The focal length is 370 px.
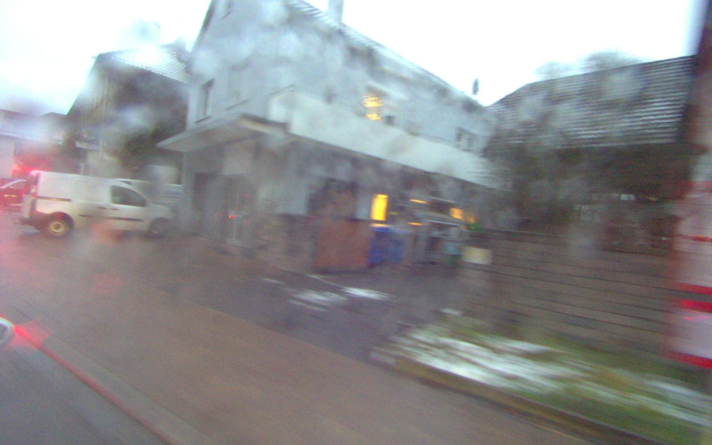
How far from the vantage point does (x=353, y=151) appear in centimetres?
1045

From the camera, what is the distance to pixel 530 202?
5.19m

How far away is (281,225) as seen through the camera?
921 centimetres

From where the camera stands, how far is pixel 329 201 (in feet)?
38.1

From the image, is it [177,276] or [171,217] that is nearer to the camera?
[177,276]

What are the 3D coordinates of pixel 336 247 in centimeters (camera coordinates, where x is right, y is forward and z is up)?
(-55, 954, -37)

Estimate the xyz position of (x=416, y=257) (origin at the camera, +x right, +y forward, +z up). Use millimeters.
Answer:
(2096, 12982, -854)

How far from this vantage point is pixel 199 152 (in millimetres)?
13408

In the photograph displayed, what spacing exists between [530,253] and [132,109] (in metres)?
21.6

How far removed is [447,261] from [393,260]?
2.82 meters

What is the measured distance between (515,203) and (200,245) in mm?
9266

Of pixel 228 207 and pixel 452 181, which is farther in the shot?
pixel 452 181

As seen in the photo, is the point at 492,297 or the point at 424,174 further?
the point at 424,174

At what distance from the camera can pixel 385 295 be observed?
23.9 ft

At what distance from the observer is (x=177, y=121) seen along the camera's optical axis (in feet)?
63.9

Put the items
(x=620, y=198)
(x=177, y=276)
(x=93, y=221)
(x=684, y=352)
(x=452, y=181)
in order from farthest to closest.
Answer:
1. (x=452, y=181)
2. (x=93, y=221)
3. (x=177, y=276)
4. (x=620, y=198)
5. (x=684, y=352)

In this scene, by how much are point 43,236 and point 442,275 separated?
464 inches

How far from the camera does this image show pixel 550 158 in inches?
208

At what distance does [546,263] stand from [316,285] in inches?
171

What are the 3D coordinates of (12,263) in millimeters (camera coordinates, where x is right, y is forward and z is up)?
(-6335, 6719, -540)

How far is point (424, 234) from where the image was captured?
12703 millimetres

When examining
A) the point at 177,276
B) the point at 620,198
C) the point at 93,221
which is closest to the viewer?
the point at 620,198

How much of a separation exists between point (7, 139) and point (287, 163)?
4561 cm
